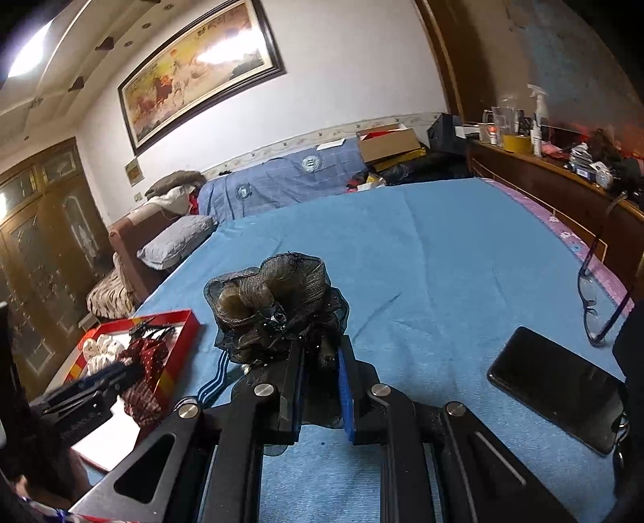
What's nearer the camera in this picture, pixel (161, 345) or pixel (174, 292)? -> pixel (161, 345)
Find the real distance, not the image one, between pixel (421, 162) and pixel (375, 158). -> 0.26 m
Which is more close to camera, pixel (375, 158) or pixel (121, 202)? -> pixel (375, 158)
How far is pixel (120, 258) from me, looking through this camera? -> 1.43 m
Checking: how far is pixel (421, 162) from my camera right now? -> 1.14 m
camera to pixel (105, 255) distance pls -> 2.67 m
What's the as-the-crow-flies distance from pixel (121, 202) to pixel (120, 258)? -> 1.70 m
